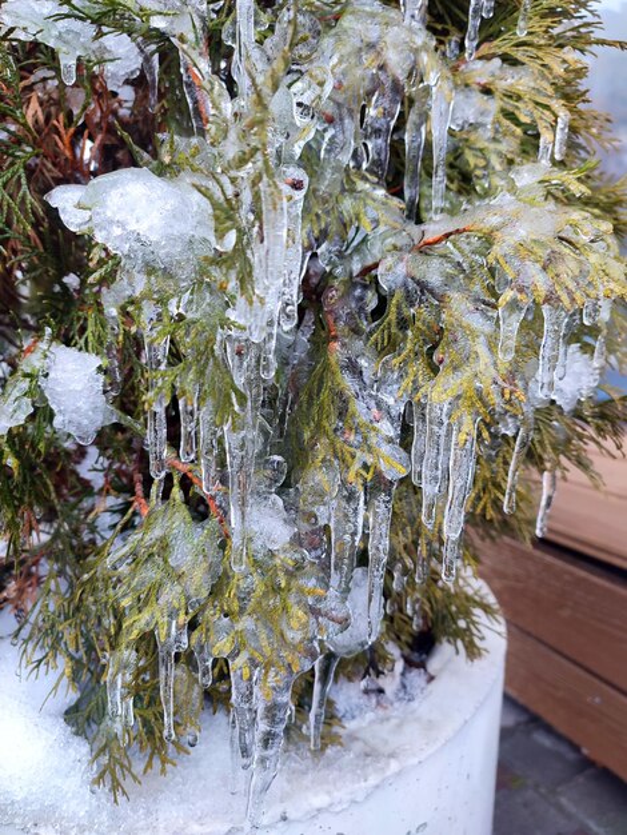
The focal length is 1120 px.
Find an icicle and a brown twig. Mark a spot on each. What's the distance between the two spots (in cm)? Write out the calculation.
Icicle: at (243, 443), depth ≈ 62.9 cm
Brown twig: at (203, 491), depth ≈ 69.0 cm
Gap across the image ≈ 4.2 cm
Depth gap = 69.0 - 62.9 = 6.1 cm
Straight-line distance = √(gap across the image² + depth gap²) = √(4.2² + 6.1²) = 7.4 cm
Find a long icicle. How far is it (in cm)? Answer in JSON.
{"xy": [378, 551], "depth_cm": 69.7}
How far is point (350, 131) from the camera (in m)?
0.673
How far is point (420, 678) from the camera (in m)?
0.885
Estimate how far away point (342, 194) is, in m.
0.684
